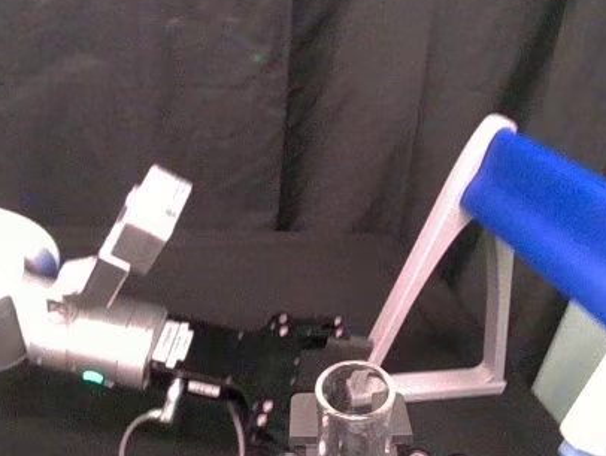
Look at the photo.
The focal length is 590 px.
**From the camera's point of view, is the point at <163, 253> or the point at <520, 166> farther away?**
The point at <163, 253>

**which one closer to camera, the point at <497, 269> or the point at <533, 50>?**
The point at <497, 269>

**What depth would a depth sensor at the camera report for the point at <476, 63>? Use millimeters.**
810mm

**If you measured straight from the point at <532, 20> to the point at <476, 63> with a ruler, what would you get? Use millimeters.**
89mm

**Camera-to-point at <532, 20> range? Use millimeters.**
785mm

